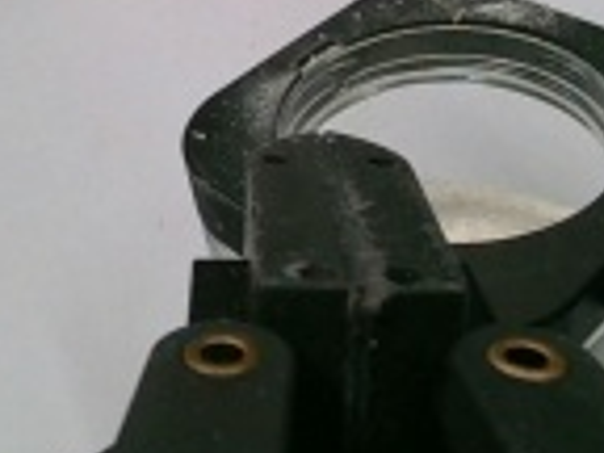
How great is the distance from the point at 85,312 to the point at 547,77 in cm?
13.2

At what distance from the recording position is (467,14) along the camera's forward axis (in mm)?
172

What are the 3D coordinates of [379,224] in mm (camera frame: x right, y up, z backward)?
(7, 0, -89)

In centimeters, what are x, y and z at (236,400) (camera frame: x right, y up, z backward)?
(-0.5, -1.2, -6.7)

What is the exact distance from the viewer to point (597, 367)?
0.236 feet

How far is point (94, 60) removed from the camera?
1.032ft

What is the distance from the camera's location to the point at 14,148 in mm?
288

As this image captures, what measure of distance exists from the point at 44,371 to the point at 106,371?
1.6cm

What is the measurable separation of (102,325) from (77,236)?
0.03 meters

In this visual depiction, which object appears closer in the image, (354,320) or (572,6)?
(354,320)

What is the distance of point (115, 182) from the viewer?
0.27m

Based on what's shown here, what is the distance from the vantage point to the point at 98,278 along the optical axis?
24.5 centimetres

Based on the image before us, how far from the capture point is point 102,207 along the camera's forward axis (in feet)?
0.87

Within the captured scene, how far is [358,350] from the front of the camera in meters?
0.08

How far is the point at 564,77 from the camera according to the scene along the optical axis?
0.550 feet

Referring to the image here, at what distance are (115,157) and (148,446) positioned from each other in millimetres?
224

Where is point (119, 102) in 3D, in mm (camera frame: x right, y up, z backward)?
(-61, 41, -296)

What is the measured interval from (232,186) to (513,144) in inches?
5.66
